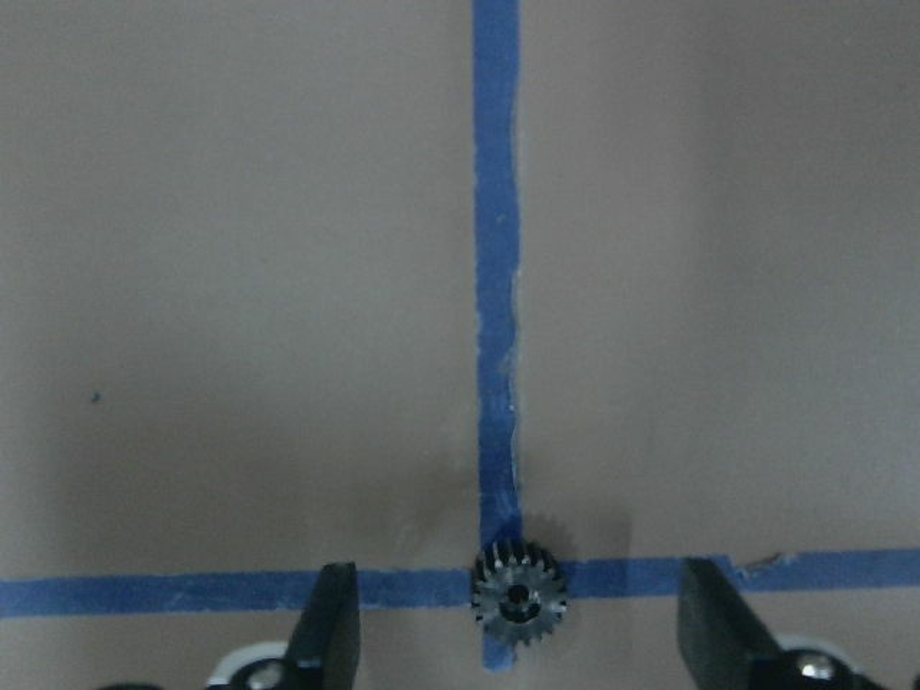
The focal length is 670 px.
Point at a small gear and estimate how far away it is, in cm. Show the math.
Location: (519, 582)
Edges: (518, 541), (518, 641)
Size in the image = 641 − 541 = 100 px
Physical size ≈ 2.4 cm
Distance from the camera = focal length × physical size / size in the image = 670 × 2.4 / 100 = 16.1 cm
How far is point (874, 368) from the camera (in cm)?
15.8
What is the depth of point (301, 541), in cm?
16.6
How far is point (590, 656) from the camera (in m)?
0.173
